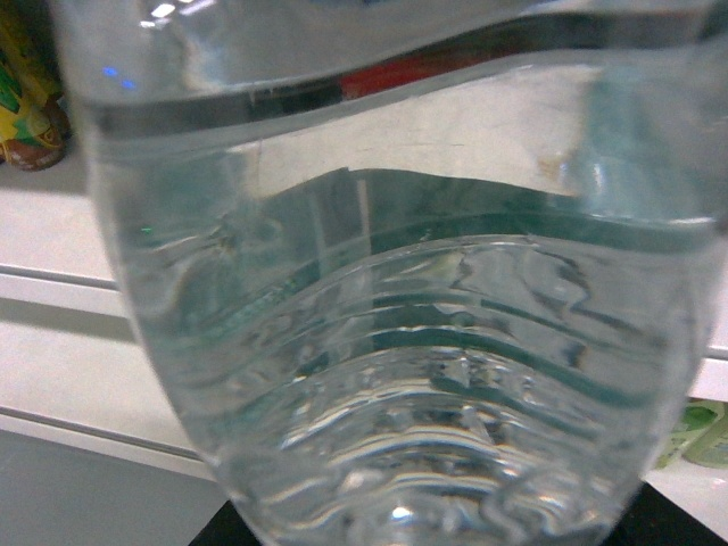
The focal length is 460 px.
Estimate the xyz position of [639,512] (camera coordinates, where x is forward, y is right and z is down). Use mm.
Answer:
(69, 41, 35)

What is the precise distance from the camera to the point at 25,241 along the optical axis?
45.7 centimetres

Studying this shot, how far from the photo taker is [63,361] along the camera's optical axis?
637 mm

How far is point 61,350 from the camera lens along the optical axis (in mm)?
632

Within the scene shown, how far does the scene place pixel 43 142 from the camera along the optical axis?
0.518 m

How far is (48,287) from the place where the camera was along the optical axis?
1.343 feet

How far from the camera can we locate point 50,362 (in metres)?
0.643

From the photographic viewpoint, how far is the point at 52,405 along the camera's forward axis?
0.618 metres

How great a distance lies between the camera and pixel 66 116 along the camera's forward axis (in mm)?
559

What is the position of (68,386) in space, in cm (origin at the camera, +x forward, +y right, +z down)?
(63.3, -42.3, 14.5)

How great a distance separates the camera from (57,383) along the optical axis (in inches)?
25.19

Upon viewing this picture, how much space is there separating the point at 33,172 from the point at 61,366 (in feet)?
0.887

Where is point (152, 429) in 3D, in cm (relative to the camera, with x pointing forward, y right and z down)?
(57.2, -27.6, 18.5)
